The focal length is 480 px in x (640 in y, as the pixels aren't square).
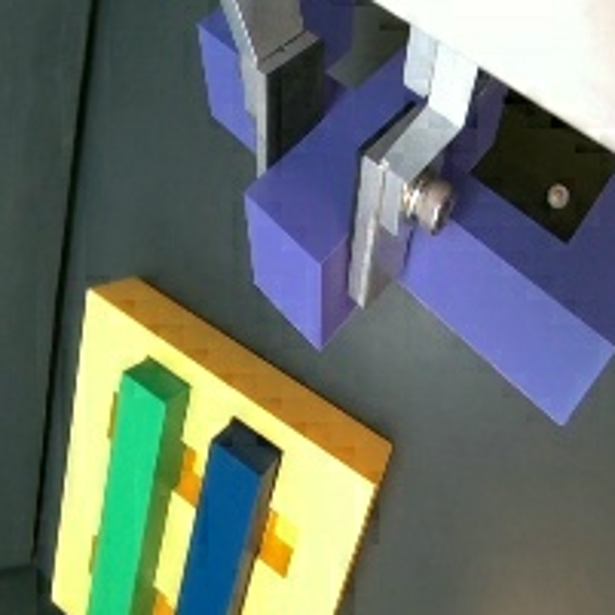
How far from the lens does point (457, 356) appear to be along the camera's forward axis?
310mm

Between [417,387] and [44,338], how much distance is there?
1.093ft

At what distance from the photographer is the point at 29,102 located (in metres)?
0.37

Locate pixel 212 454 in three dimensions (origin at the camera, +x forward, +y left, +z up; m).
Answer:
(0.292, 0.058, -0.068)

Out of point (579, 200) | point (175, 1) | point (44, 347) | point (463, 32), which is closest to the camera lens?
point (463, 32)

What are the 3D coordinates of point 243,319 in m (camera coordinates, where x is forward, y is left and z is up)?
(0.365, 0.049, -0.007)

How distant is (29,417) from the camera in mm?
448

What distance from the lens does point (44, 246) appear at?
1.330 feet

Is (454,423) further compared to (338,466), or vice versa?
(454,423)

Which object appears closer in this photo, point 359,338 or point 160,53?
point 359,338

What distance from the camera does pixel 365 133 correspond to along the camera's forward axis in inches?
6.42

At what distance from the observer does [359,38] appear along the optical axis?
12.04 inches

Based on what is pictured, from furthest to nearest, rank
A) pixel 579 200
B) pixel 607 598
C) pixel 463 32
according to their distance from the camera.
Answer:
pixel 607 598 > pixel 579 200 > pixel 463 32

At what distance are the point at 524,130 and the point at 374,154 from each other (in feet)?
0.61

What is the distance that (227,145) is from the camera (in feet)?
1.15

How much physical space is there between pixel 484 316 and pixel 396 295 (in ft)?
0.55

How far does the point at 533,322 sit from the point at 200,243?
0.28 m

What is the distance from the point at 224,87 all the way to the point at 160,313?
0.19 meters

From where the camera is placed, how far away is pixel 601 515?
0.29 metres

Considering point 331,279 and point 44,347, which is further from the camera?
point 44,347

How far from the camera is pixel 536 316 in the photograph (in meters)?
0.14

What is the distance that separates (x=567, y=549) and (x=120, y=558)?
0.30m

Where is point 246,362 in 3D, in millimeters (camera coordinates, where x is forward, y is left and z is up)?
(346, 44, -30)
